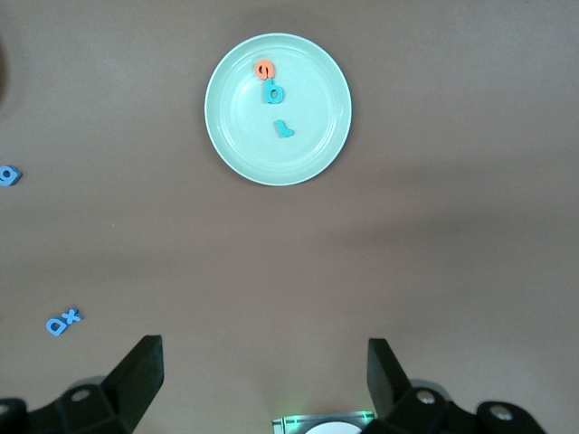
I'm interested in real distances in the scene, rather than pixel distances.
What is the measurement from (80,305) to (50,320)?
59 millimetres

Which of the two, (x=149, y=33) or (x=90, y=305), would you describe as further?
(x=90, y=305)

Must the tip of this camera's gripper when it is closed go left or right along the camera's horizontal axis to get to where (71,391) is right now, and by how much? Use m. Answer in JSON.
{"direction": "left", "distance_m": 0.056}

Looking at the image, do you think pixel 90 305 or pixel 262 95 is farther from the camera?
pixel 90 305

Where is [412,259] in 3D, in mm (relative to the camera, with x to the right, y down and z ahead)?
(198, 68, 571)

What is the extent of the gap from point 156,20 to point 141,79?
3.09 inches

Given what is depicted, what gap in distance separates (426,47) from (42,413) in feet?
1.764

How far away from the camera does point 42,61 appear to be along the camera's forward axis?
0.471m

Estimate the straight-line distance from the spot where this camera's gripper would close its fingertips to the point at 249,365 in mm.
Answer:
516

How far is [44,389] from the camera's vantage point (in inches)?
25.33

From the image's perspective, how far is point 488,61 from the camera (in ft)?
1.575

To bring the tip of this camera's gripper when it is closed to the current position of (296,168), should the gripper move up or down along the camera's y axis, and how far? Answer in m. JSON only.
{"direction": "up", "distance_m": 0.132}

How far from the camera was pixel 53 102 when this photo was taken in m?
0.487

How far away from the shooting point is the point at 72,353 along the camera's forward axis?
2.033ft

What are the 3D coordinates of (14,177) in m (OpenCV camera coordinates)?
(-0.410, -0.060, 0.511)

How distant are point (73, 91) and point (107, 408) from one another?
1.673 feet

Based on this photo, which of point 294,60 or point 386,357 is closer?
point 386,357

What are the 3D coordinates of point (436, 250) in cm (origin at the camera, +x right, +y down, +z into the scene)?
(23.5, 5.3, 56.7)

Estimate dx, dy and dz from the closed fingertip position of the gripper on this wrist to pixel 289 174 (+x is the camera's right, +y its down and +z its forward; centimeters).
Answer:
(0.7, -12.4, 34.8)

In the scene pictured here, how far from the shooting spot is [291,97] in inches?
19.14

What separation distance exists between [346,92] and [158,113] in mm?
264

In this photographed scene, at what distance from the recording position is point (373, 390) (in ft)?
0.458

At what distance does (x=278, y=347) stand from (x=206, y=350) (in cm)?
12.7

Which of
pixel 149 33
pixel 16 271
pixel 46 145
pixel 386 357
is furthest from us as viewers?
pixel 16 271

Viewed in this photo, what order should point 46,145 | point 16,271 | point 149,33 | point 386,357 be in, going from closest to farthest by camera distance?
point 386,357
point 149,33
point 46,145
point 16,271

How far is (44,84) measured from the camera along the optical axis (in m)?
0.480

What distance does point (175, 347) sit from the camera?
0.618m
